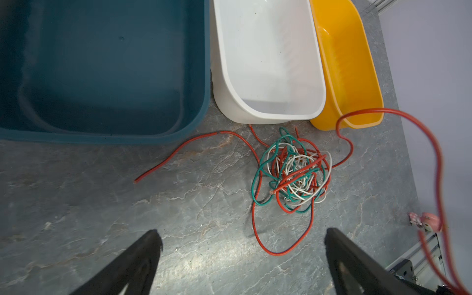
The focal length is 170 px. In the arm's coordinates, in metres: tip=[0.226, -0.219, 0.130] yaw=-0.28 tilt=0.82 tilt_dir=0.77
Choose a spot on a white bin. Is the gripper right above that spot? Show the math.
White bin: pixel (268, 78)
Where the gripper would land: (189, 212)
Error right in the image ≈ 0.115 m
Error up in the image ≈ 0.193 m
Image right, in the arm's axes = (cos(yaw), sin(yaw)) = (cos(-0.28), sin(-0.28)) = (0.961, -0.276)
Image up, in the arm's axes = (-sin(yaw), cos(yaw)) = (0.276, 0.961)
Move = error right × image right + error up × image up = 0.115 × (0.961, -0.276) + 0.193 × (0.276, 0.961) = (0.164, 0.154) m
Target = tip + move = (0.226, -0.219) + (0.164, 0.154) = (0.390, -0.065) m
Length of the move = √(0.164² + 0.154²) = 0.225 m
Lined up (within 0.02 m)? 0.225 ≥ 0.02, so no
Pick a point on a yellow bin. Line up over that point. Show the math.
Yellow bin: pixel (353, 89)
Where the gripper would land: (189, 212)
Error right in the image ≈ 0.327 m
Error up in the image ≈ 0.218 m
Image right, in the arm's axes = (cos(yaw), sin(yaw)) = (cos(-0.28), sin(-0.28)) = (0.961, -0.276)
Image up, in the arm's axes = (-sin(yaw), cos(yaw)) = (0.276, 0.961)
Move = error right × image right + error up × image up = 0.327 × (0.961, -0.276) + 0.218 × (0.276, 0.961) = (0.374, 0.119) m
Target = tip + move = (0.226, -0.219) + (0.374, 0.119) = (0.600, -0.100) m
Length of the move = √(0.374² + 0.119²) = 0.392 m
Lined up to begin with (within 0.02 m)? 0.392 ≥ 0.02, so no
